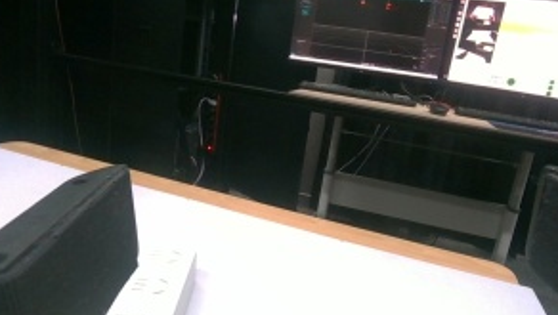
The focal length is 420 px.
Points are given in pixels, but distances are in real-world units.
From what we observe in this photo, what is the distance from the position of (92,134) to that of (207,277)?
1.51m

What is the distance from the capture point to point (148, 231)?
43.2cm

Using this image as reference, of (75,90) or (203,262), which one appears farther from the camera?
(75,90)

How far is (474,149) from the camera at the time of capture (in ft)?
6.67

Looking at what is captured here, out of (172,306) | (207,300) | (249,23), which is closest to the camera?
(172,306)

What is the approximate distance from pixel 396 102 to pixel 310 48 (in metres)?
0.46

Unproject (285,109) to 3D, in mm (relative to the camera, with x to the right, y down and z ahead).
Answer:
(38, -260, 2262)

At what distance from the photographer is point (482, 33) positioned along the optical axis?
1624 millimetres

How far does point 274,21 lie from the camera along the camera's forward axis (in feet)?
7.27

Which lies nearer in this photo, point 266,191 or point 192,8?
point 192,8

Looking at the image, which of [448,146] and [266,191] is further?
[266,191]

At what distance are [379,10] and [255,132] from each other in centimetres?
97.3

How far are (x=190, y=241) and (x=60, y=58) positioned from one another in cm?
134.0

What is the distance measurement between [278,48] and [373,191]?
913 mm

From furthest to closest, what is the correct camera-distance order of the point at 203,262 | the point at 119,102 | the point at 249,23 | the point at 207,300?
the point at 249,23, the point at 119,102, the point at 203,262, the point at 207,300

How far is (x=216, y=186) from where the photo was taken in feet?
7.93

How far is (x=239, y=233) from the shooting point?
45.9cm

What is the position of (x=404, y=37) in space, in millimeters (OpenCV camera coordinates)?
(522, -502, 1716)

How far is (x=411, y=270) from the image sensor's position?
434mm

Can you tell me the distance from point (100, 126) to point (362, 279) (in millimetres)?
1545

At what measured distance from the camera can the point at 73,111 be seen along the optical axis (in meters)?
1.62

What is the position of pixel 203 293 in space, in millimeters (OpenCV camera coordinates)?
(-61, 110, 340)

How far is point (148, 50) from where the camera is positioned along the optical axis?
1.74 m
